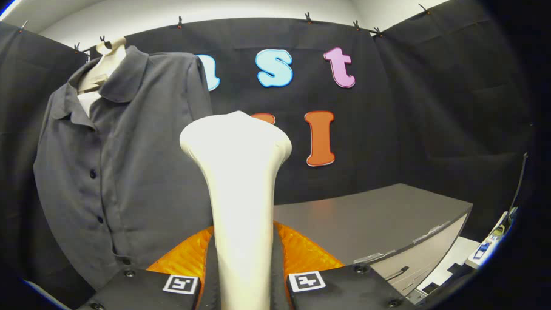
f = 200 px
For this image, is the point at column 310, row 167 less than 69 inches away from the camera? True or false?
true
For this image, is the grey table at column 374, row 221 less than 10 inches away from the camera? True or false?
false
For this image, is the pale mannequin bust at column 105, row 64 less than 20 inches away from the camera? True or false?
true
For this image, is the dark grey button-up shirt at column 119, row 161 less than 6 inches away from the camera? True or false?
false
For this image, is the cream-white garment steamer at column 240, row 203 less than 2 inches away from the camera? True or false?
false
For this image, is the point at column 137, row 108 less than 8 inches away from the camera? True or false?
false
